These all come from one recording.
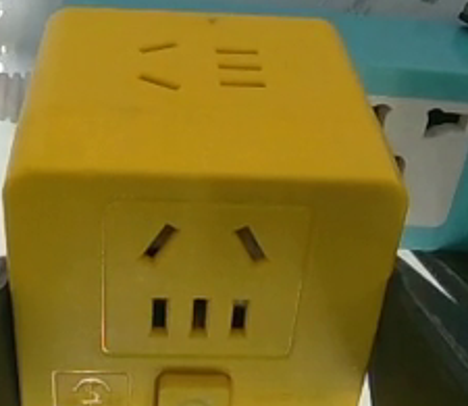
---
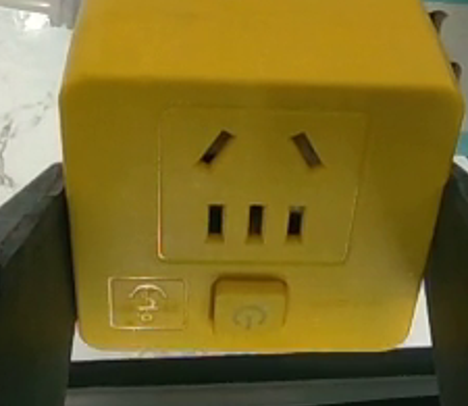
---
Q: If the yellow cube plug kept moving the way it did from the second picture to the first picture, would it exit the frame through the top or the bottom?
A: the bottom
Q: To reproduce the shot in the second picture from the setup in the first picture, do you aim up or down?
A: down
